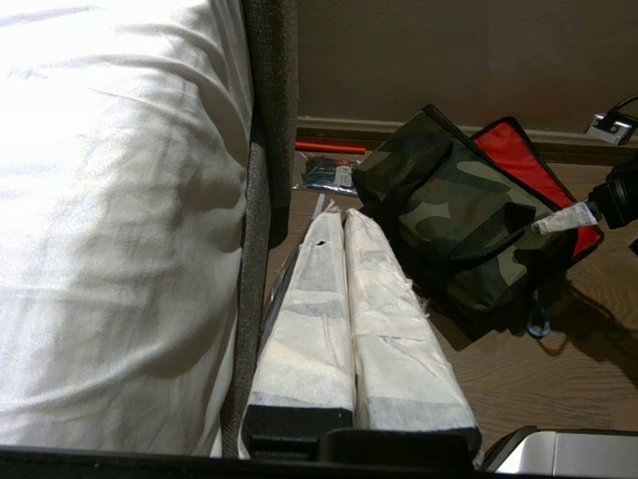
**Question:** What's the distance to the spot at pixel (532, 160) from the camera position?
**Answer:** It's roughly 33.0 inches from the lens.

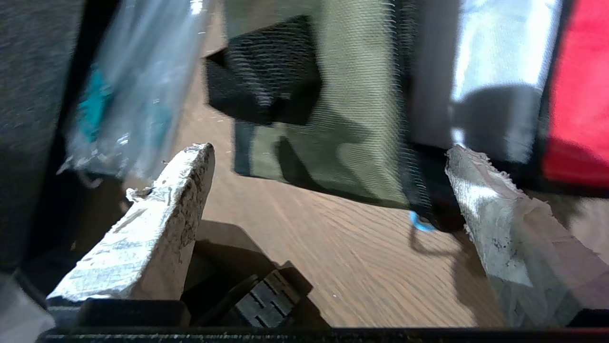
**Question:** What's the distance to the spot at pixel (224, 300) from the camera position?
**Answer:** It's roughly 14.1 inches from the lens.

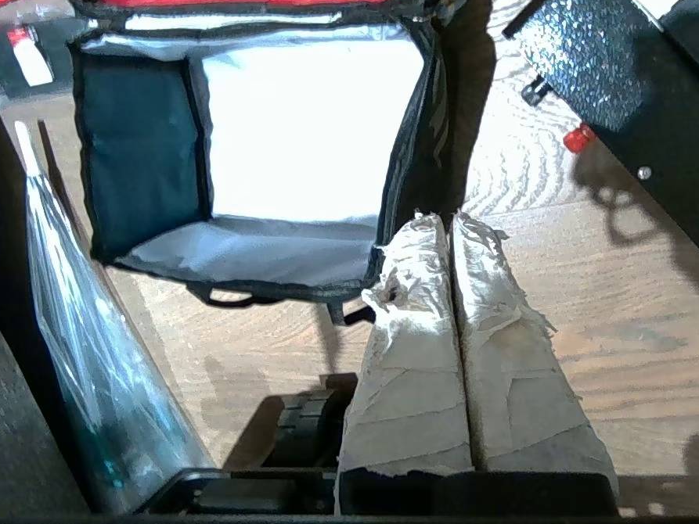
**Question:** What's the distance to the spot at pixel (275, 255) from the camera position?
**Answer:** It's roughly 20.1 inches from the lens.

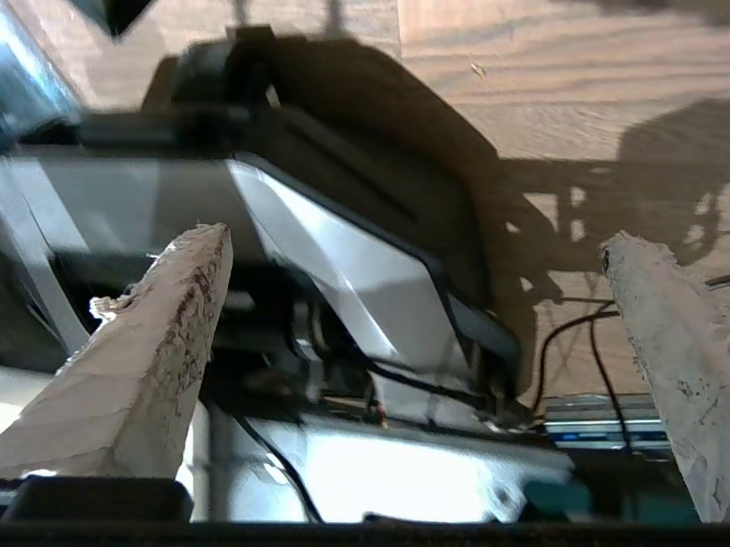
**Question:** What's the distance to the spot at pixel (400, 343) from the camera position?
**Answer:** It's roughly 17.4 inches from the lens.

